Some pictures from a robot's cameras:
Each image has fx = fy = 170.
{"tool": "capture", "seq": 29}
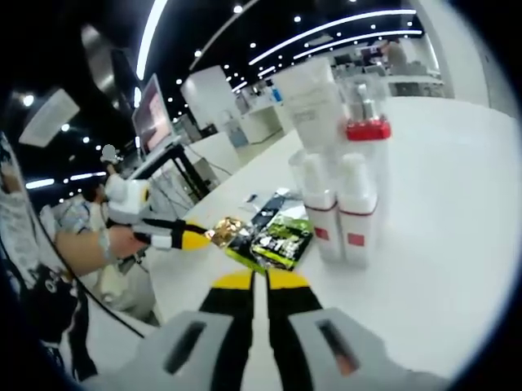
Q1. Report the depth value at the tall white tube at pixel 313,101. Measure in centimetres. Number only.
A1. 12.4

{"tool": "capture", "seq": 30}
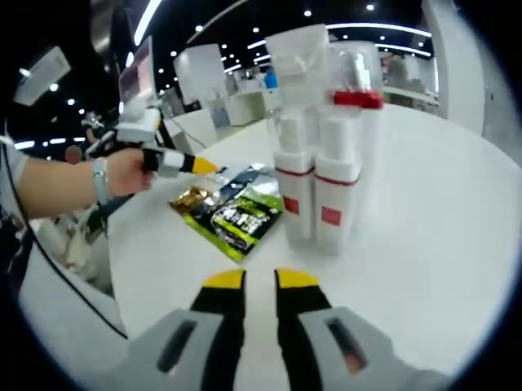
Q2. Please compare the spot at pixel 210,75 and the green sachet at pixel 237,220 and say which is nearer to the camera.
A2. green sachet at pixel 237,220

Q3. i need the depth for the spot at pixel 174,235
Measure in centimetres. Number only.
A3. 21.1

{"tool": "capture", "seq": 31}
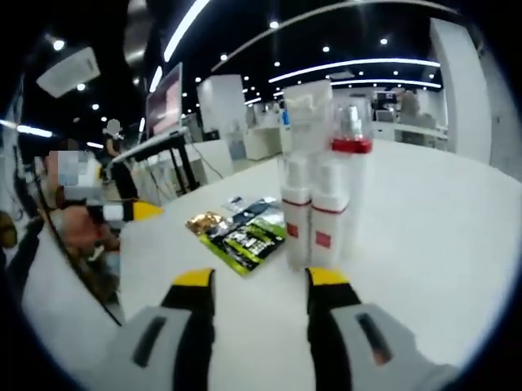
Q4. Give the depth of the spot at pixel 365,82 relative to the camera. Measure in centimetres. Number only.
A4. 353.6

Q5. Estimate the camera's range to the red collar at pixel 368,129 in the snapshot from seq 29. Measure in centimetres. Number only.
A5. 9.8

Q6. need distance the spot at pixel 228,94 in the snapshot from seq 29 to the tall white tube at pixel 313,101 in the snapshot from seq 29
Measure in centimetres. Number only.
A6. 437.6

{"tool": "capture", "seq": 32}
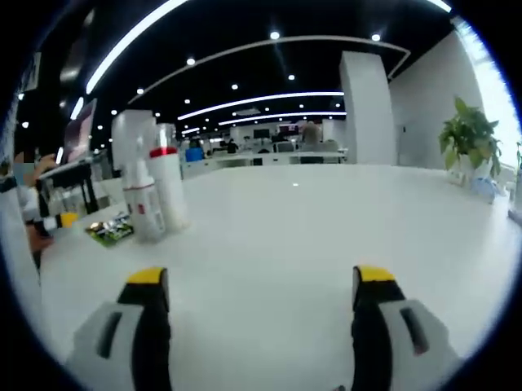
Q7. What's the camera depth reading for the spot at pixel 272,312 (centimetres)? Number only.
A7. 10.6

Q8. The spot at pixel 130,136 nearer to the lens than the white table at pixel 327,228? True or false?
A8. False.

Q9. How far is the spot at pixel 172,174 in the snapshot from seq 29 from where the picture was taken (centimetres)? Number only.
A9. 159.2

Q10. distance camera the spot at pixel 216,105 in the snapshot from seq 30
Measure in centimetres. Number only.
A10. 357.4

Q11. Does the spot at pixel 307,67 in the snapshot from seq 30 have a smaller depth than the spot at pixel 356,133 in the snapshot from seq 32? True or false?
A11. True.

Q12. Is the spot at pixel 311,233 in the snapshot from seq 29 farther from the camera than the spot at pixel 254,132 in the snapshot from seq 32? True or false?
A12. False.

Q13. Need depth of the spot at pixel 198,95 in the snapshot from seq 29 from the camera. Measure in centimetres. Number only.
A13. 337.4

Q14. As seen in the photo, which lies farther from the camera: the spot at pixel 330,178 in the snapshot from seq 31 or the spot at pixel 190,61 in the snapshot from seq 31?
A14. spot at pixel 190,61 in the snapshot from seq 31

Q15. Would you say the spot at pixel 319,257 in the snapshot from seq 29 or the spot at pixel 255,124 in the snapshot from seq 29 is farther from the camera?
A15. spot at pixel 255,124 in the snapshot from seq 29

